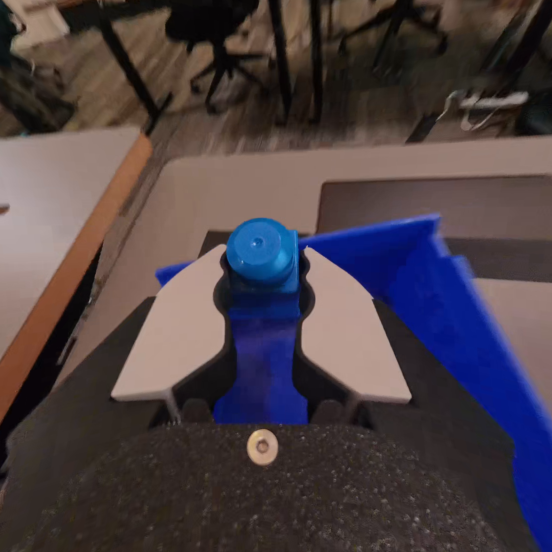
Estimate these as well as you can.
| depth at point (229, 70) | 177.1 cm |
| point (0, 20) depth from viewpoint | 200.5 cm |
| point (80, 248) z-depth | 30.1 cm |
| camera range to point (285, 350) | 25.6 cm |
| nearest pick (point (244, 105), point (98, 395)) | point (98, 395) |
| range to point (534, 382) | 21.6 cm |
